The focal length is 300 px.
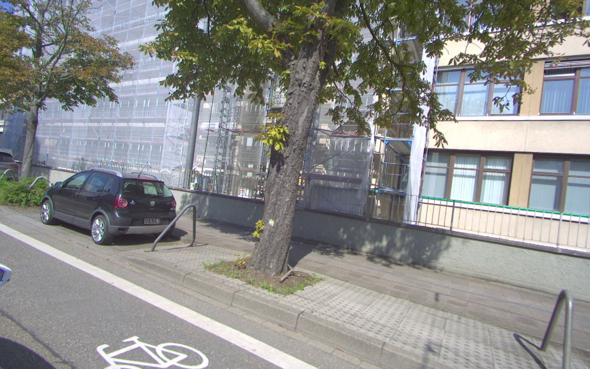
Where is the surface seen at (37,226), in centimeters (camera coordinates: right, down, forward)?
(-619, 78, 726)

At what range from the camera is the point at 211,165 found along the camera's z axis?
1757 centimetres

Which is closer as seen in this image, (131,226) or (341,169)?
(131,226)

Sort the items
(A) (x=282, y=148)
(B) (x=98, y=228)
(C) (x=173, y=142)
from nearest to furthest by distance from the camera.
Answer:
(A) (x=282, y=148)
(B) (x=98, y=228)
(C) (x=173, y=142)

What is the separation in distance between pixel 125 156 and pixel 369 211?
23072mm

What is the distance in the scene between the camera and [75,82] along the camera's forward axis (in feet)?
39.1

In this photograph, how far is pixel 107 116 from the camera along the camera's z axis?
29058mm

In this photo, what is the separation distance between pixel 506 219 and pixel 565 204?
234 cm

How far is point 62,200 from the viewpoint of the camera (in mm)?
7139

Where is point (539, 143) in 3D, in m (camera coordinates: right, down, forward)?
(10.99, -2.17, 13.73)

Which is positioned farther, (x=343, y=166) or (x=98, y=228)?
(x=343, y=166)

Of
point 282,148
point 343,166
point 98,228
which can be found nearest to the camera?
point 282,148

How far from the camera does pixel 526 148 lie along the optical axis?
549 inches

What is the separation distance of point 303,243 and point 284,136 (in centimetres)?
450

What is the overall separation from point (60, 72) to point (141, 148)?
673 inches

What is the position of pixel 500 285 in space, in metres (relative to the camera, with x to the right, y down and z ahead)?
(4.42, 1.93, 6.57)

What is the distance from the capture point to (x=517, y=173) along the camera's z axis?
1411cm

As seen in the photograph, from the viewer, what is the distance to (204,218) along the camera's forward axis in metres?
11.3

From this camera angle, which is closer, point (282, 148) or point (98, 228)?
point (282, 148)

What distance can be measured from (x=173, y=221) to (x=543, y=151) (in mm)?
15654

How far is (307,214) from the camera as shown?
9.18 m

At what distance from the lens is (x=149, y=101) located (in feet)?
84.9

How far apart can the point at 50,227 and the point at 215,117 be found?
11.6m
